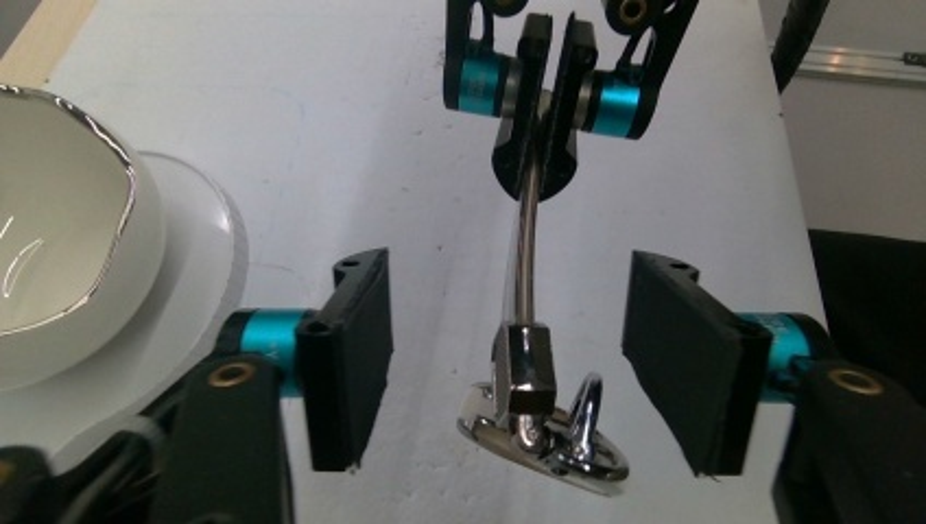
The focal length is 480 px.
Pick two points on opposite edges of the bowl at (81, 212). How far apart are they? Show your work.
Actual span ≈ 10.8 cm
Opposite edges: (82, 112), (82, 356)
Span in pixels = 356 − 112 = 244 px
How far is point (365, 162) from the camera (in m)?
0.293
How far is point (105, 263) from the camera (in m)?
0.195
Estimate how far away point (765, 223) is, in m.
0.260
